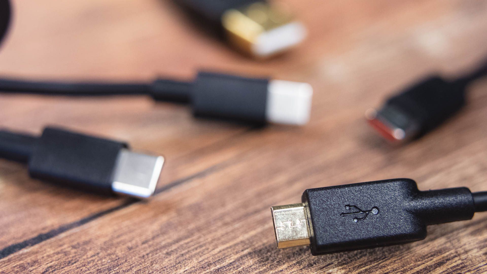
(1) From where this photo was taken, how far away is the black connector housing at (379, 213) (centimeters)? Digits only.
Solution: 8.1
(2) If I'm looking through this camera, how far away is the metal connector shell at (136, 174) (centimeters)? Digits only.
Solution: 9.4
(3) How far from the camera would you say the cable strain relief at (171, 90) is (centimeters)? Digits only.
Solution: 10.9
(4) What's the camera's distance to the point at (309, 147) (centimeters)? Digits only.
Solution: 10.7
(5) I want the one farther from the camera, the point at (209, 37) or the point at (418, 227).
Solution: point at (209, 37)
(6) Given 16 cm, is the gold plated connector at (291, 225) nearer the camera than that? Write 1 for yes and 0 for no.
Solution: 1
